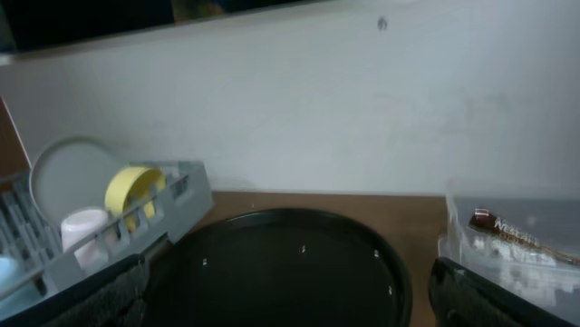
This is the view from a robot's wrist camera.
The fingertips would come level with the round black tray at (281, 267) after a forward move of 25.5 centimeters.
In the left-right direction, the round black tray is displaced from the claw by 1.1 centimeters left.
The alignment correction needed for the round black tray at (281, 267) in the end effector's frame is 1.1 centimeters left and 24.5 centimeters down.
